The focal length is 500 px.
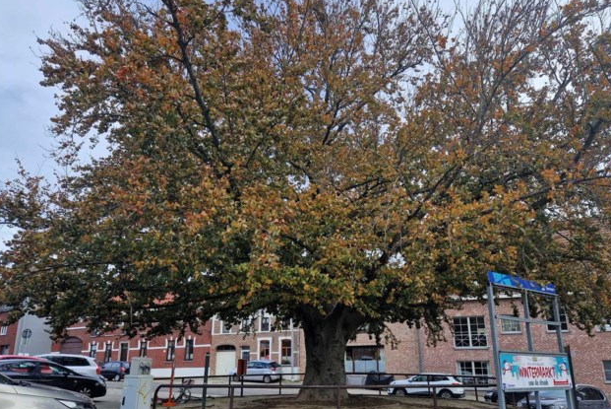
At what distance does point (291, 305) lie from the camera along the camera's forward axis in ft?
44.8

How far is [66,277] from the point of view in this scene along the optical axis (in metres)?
12.6

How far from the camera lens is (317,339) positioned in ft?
47.2

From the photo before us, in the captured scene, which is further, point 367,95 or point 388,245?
point 367,95

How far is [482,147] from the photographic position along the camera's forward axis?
37.7 ft

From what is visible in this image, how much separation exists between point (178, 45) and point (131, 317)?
674 cm

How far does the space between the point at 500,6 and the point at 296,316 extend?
10.7 meters

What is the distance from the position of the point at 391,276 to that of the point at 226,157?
4535mm

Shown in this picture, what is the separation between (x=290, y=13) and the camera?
51.0 feet

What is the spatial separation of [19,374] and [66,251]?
6.48 meters

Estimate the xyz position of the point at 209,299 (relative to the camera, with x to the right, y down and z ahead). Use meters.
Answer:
(-2.65, 2.60, 13.86)

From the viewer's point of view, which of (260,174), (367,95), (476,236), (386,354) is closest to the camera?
(476,236)

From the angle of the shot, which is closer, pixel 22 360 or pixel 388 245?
pixel 388 245

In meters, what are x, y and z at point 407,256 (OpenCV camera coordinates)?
(2.07, 1.05, 10.01)

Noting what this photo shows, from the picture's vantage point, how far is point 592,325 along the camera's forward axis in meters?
14.0

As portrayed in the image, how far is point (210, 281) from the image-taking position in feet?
37.0

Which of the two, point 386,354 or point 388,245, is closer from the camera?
point 388,245

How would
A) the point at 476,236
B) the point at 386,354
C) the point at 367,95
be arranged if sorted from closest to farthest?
1. the point at 476,236
2. the point at 367,95
3. the point at 386,354

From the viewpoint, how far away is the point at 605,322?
14353 mm

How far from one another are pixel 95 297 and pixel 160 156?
387 cm

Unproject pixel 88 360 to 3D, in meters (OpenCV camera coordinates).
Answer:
(-9.67, 6.92, 22.64)

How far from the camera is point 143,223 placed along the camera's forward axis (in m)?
10.5

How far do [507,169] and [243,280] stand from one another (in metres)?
6.84
